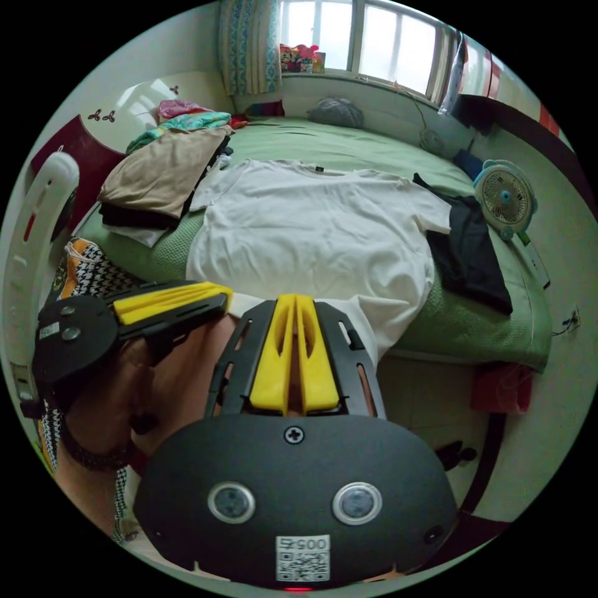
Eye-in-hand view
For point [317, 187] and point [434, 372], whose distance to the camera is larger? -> Point [434, 372] sits farther back.
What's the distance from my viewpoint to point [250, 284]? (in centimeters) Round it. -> 29 cm or so.
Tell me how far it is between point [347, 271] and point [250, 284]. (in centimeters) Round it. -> Estimated: 16 cm.
